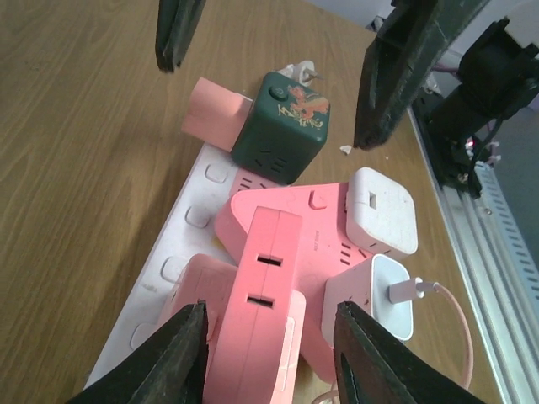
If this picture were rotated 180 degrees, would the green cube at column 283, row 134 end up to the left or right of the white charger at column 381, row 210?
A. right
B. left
A
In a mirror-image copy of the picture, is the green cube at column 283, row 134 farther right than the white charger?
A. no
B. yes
B
